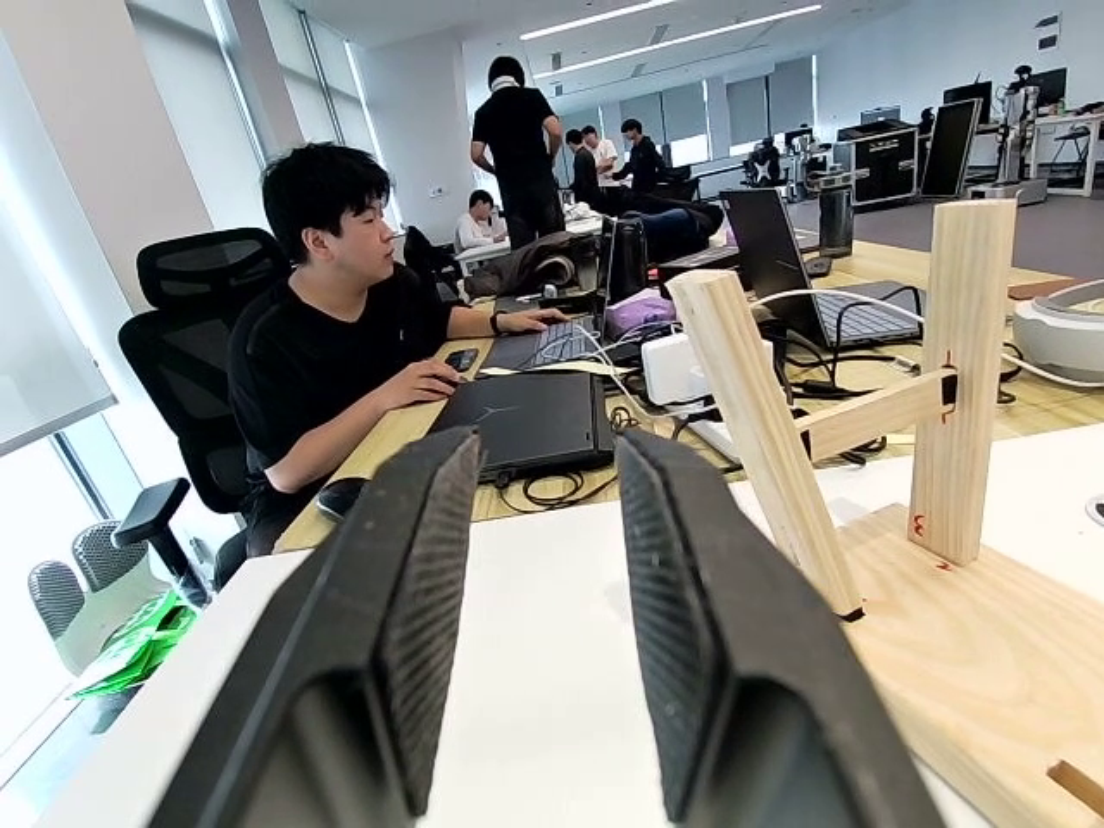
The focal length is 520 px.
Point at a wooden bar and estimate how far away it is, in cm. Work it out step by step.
Position in the image: (715, 311)
Edges: (740, 457), (798, 434)
Span in the image = √((798 − 740)² + (457 − 434)²) = 62 px
Actual span ≈ 3.3 cm
Depth = focal length × actual span ÷ span in the image = 520 × 3.3 ÷ 62 = 27.7 cm
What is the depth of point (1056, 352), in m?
0.548
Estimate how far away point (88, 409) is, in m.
1.408
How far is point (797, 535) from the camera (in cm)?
28.6
